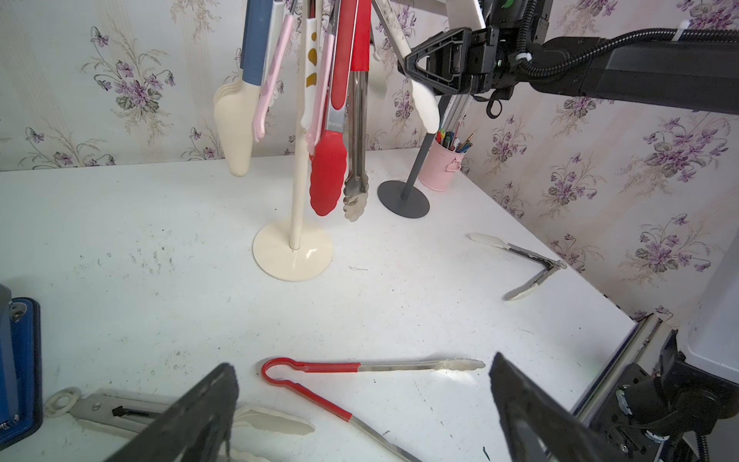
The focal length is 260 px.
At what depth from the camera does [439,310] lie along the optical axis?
0.457 meters

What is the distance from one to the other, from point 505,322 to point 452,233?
0.212m

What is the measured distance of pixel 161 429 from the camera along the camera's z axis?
6.5 centimetres

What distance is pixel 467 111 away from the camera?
0.914 m

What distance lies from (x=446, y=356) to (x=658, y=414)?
303 millimetres

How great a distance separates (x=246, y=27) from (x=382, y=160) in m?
0.565

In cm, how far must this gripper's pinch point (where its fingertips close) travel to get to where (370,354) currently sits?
30.4

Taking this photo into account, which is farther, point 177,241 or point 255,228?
point 255,228

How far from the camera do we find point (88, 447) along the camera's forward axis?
0.803ft

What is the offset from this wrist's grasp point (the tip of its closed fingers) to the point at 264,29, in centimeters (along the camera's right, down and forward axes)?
(-9.1, -21.9, 14.0)

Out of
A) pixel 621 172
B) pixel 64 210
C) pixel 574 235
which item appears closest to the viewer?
pixel 64 210

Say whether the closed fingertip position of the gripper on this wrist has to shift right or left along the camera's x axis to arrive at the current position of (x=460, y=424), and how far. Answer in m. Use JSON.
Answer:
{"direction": "right", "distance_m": 0.125}

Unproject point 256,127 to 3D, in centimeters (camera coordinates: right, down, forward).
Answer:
(-10.4, -9.0, 24.8)

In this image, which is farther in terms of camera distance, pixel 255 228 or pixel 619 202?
pixel 619 202

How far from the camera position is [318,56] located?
0.234 meters

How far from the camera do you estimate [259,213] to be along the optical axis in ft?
1.649

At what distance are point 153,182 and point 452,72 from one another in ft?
1.775

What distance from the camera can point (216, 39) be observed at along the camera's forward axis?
47.7 centimetres

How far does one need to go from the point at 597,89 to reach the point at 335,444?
48.0 cm

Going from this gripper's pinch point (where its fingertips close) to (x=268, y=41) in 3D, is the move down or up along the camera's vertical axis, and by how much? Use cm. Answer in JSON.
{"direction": "up", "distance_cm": 21.5}

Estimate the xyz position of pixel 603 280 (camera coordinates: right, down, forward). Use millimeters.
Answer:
(627, 131, 680)

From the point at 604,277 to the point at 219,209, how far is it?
0.932 m

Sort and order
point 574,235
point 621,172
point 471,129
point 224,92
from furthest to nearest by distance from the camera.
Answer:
1. point 471,129
2. point 574,235
3. point 621,172
4. point 224,92

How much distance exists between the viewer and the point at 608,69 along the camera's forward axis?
0.281 metres

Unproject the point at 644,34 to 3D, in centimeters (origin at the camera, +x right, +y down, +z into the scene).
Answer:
(28.1, -18.2, 26.0)

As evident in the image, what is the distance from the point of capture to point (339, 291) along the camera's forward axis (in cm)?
43.0

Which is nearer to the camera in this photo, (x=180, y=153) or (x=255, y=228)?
(x=255, y=228)
